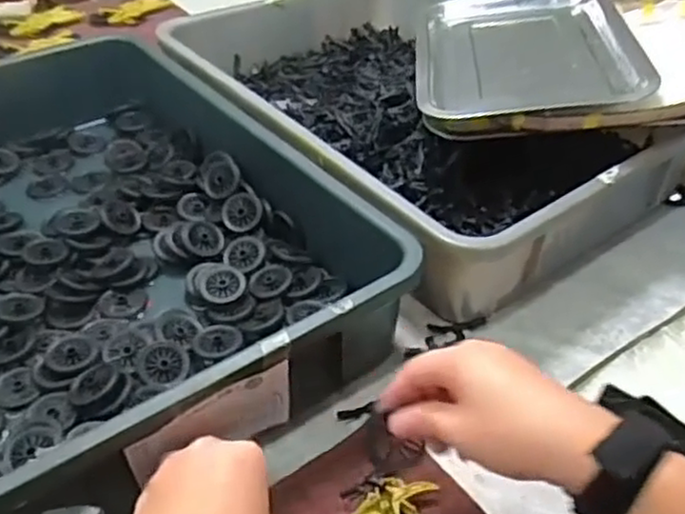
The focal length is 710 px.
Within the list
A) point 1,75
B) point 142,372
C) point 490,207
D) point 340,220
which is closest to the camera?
point 142,372

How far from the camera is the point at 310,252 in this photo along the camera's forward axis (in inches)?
24.84

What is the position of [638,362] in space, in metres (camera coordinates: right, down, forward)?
(0.227, 0.080, 0.536)

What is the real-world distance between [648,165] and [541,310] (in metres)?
0.159

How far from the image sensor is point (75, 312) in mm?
589

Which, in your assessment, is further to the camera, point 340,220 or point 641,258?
point 641,258

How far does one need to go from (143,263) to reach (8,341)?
0.121 meters

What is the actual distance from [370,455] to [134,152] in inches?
17.62

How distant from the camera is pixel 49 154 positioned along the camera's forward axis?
0.769 m

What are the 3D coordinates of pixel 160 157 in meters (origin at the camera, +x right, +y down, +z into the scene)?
(-0.189, -0.104, 0.753)

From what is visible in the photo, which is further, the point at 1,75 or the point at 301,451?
the point at 1,75

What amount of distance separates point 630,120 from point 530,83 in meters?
0.101

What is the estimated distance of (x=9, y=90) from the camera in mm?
810

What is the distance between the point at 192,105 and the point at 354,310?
1.157 feet

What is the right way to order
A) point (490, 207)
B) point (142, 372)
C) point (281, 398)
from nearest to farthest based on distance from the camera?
point (281, 398) → point (142, 372) → point (490, 207)

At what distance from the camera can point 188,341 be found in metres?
0.551

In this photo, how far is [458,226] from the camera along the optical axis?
629 mm

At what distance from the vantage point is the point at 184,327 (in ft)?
1.845

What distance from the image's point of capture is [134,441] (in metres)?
0.405

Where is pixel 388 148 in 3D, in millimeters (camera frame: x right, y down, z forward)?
(46, -107, 704)

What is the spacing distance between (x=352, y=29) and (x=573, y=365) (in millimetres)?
586

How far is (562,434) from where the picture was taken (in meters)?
0.329

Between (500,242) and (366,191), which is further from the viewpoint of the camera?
(366,191)
